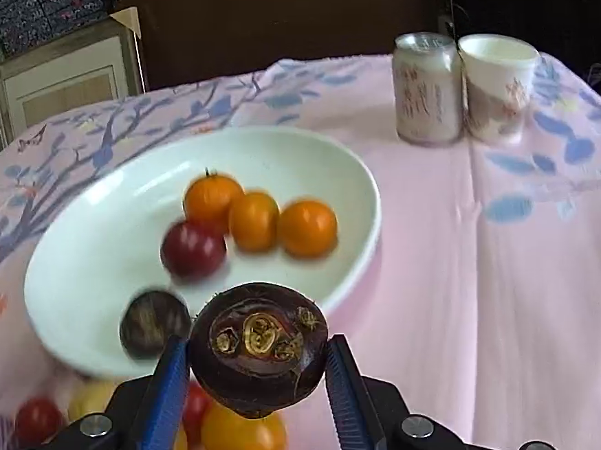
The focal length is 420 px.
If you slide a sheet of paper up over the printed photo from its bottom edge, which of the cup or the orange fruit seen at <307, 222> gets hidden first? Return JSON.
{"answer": "the orange fruit"}
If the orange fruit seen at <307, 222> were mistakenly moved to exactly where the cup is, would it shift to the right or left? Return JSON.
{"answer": "right"}
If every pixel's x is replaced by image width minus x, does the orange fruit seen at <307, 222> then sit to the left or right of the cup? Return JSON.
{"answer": "right"}
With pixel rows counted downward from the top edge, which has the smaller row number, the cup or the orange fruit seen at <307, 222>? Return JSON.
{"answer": "the cup"}
